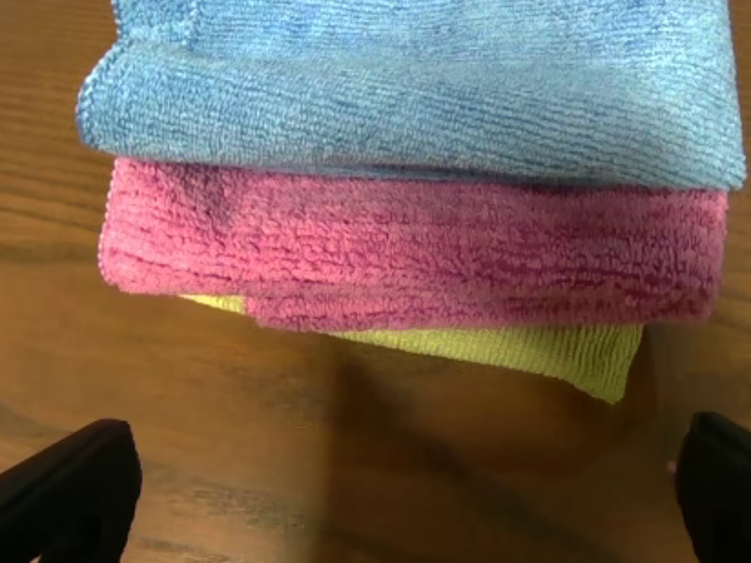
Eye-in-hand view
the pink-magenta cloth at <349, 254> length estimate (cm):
15
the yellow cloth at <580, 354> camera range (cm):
16
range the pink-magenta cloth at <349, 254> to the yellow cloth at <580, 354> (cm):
7
